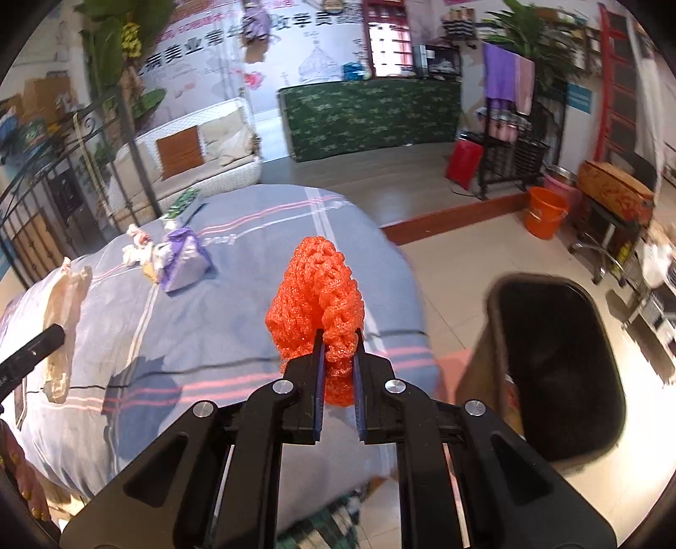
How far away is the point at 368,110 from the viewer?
2051 millimetres

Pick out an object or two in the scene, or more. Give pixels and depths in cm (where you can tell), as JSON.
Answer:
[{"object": "orange bucket", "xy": [545, 213], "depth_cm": 117.2}, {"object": "black trash bin", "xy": [562, 380]}]

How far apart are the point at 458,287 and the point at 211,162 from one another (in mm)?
1690

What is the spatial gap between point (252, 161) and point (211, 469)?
1.546m

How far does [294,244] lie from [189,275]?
0.170m

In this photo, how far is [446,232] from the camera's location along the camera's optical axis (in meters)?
1.410

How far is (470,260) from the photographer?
121.9 centimetres

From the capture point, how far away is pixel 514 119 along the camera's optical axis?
1.112m

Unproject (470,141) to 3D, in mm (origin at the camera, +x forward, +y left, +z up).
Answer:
(1380, -847, 862)

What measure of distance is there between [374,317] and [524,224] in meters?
1.691

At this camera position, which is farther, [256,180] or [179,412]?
[256,180]

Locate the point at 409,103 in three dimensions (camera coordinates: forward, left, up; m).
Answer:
(2.075, -0.676, 1.661)

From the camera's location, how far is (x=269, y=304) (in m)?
0.295

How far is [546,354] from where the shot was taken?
1.157ft

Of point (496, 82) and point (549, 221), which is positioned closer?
point (496, 82)

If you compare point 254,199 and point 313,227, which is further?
point 254,199

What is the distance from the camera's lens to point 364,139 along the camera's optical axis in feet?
7.258

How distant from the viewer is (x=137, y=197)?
1359mm
